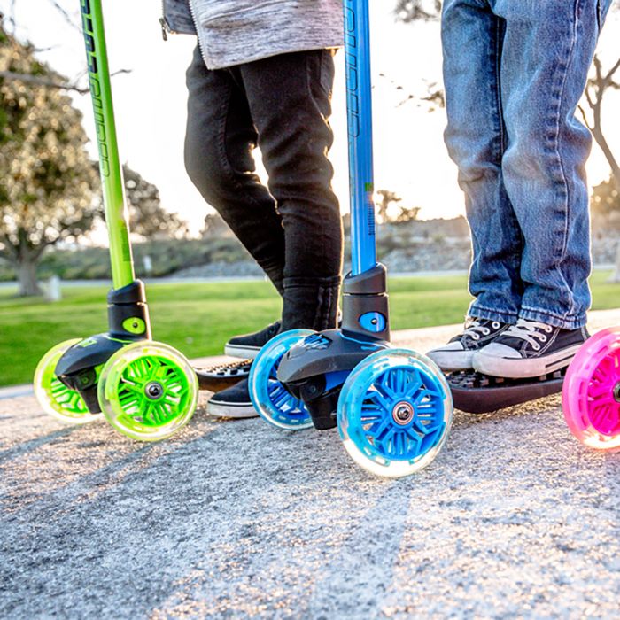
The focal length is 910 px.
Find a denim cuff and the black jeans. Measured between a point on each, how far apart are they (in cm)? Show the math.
Denim cuff: pixel (554, 318), depth ≈ 131.3 cm
Black jeans: pixel (289, 164), depth ≈ 142.3 cm
Gap in the image plane ≈ 45.4 cm
Depth gap = 142.3 - 131.3 = 11.0 cm
Total distance = √(gap in the image plane² + depth gap²) = √(45.4² + 11.0²) = 46.7 cm
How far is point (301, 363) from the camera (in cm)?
115.2
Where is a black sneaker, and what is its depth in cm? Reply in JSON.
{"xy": [530, 350], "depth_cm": 129.4}
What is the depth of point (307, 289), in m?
1.461
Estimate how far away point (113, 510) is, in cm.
111.7
